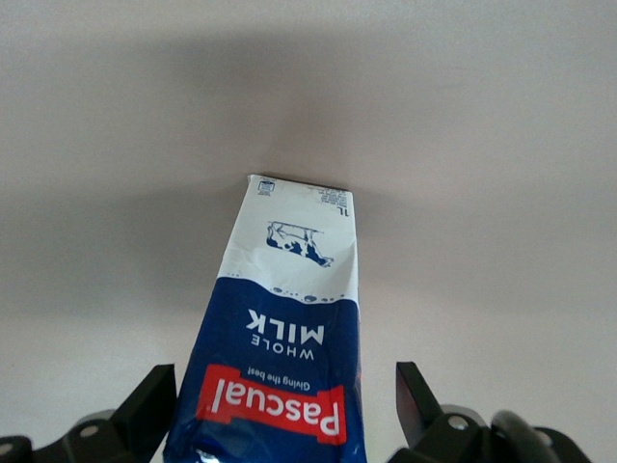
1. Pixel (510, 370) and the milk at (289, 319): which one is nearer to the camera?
The milk at (289, 319)
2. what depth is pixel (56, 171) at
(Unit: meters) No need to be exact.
Around 0.28 meters
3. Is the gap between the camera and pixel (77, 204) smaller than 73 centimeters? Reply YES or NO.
YES
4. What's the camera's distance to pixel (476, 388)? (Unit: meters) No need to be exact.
Around 0.38 meters
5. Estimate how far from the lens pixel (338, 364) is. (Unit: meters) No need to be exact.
Around 0.14 meters
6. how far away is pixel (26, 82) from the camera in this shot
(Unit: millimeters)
Around 244 millimeters
